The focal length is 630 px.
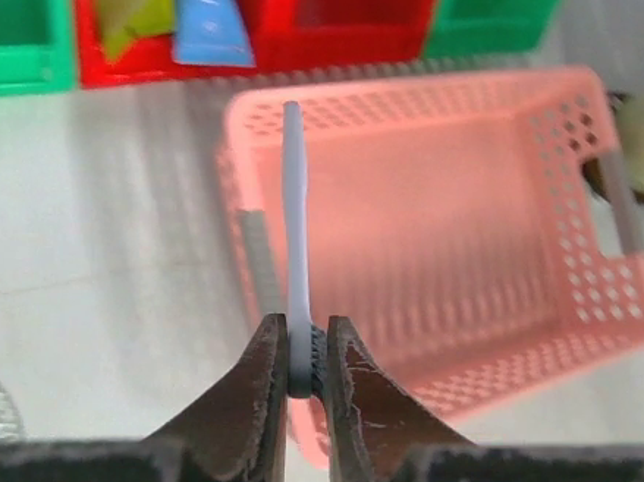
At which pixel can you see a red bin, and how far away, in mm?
(134, 68), 370 mm

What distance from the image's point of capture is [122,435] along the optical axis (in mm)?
385

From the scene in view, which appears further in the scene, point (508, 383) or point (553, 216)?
point (553, 216)

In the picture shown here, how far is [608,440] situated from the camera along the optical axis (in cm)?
52.8

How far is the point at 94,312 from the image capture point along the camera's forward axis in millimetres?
375

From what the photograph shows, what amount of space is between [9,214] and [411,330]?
277 mm

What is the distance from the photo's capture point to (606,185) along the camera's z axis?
1.540 ft

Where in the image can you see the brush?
(297, 217)

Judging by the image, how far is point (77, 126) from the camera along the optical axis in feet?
1.269

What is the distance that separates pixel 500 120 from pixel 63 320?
1.216 ft

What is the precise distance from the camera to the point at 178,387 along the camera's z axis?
0.389 meters

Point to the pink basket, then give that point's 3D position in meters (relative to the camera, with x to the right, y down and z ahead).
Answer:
(456, 232), at (0.105, -0.007, 0.492)

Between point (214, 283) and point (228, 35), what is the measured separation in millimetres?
154

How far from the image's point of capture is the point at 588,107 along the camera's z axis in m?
0.470

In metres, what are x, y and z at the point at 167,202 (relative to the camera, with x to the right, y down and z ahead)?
(-0.098, -0.024, 0.403)

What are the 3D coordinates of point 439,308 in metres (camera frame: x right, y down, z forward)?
(0.088, 0.051, 0.474)

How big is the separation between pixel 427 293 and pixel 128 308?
216 mm

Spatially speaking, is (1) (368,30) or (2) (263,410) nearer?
(2) (263,410)

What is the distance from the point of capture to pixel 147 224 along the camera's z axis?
1.299 ft

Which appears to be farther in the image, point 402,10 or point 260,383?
point 402,10
